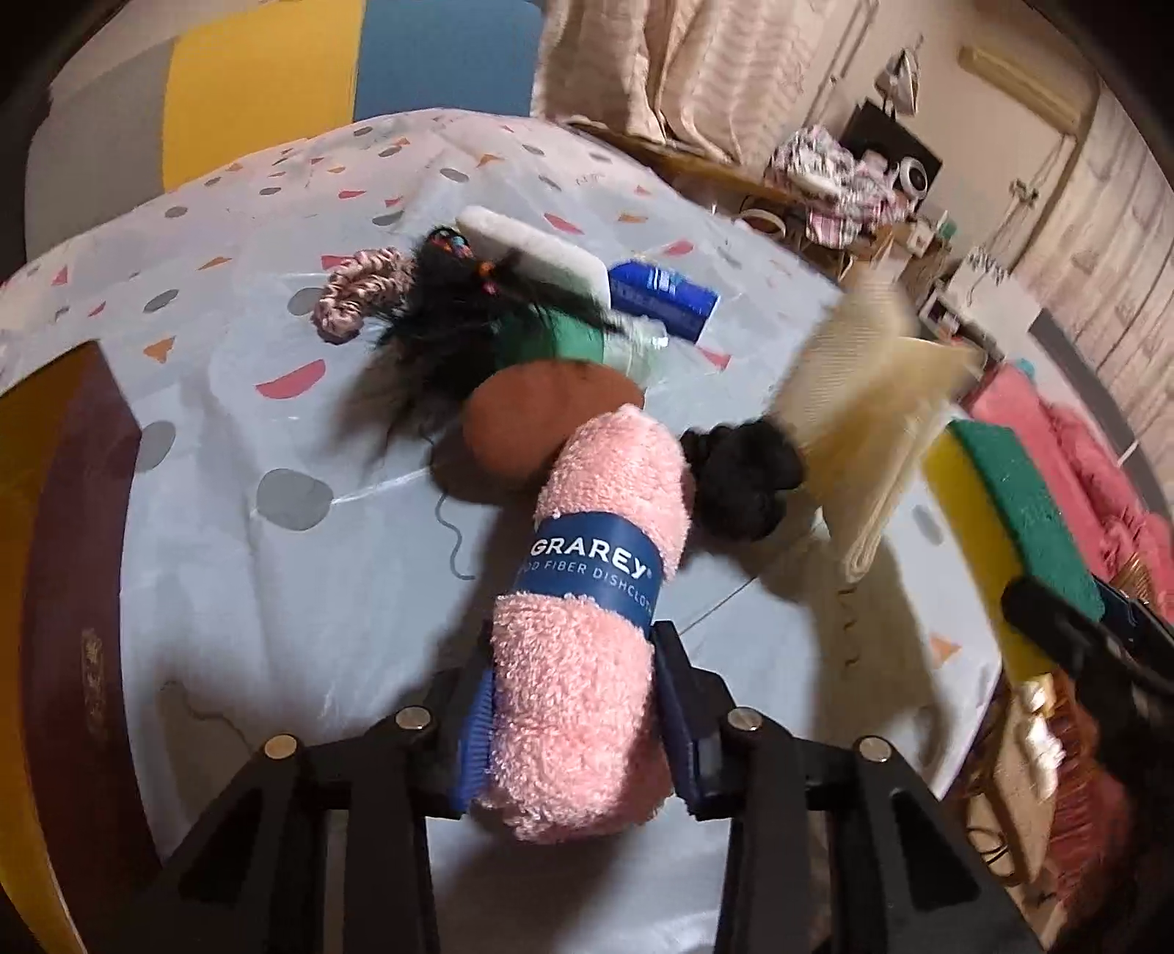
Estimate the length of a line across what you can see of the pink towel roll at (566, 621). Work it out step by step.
Physical size ≈ 3.7 cm
Opposite edges: (493, 617), (647, 627)
Apparent size = √((647 − 493)² + (627 − 617)²) = 154 px
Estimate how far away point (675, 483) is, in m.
0.134
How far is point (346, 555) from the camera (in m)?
0.138
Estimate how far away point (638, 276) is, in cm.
26.3
